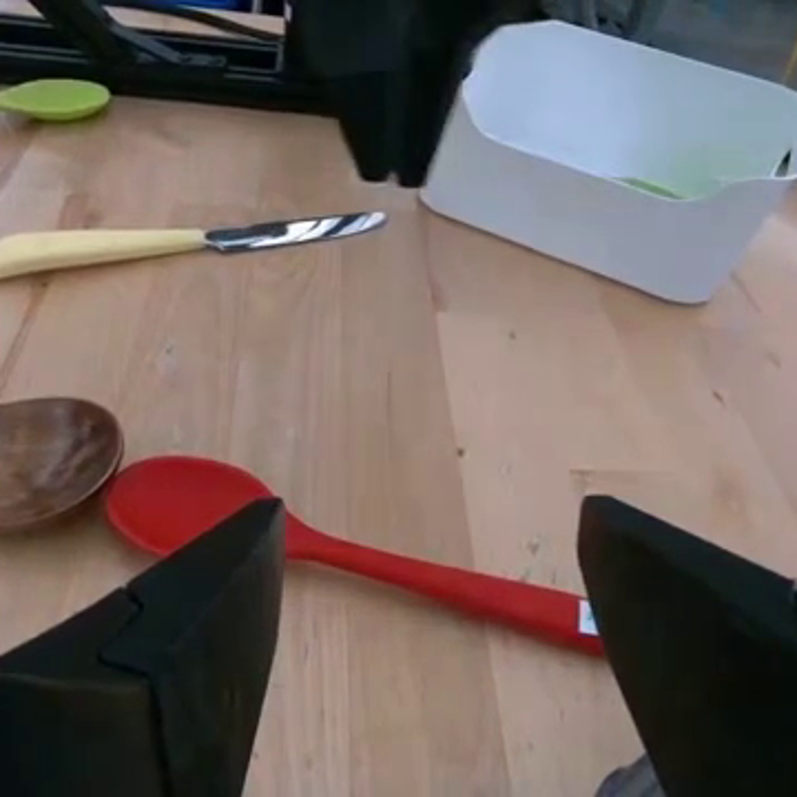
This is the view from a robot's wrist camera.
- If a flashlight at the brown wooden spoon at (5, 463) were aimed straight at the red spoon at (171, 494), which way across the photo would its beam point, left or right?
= right
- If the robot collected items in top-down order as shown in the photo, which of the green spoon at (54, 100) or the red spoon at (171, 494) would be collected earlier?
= the green spoon
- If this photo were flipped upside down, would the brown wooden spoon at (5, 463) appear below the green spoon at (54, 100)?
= no
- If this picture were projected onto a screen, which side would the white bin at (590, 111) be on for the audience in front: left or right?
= right
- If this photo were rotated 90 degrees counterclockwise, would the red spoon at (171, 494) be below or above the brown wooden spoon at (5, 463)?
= above
